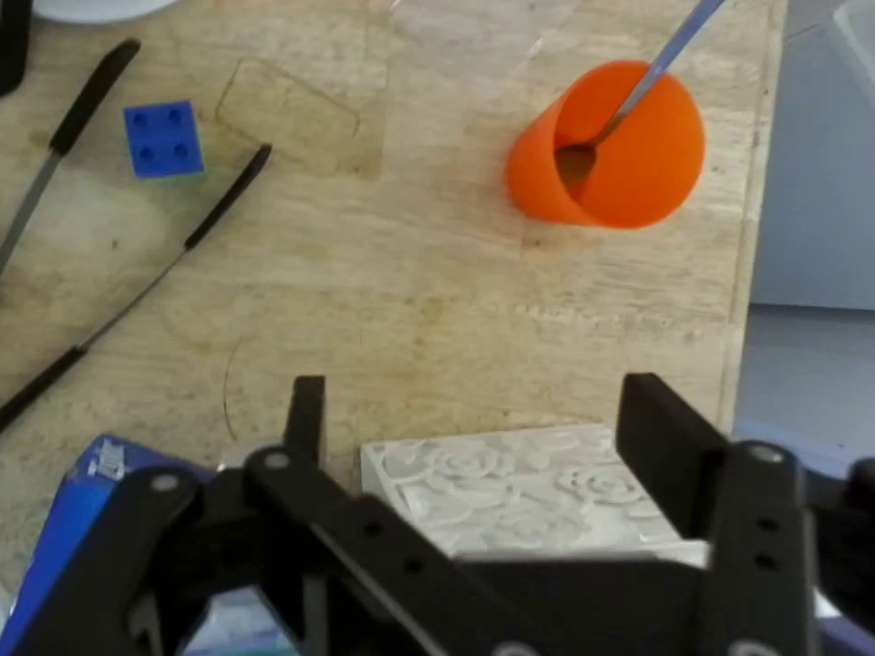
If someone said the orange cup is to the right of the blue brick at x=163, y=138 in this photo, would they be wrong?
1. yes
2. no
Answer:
2.
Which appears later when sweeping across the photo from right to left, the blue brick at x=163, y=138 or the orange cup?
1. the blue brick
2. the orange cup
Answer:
1.
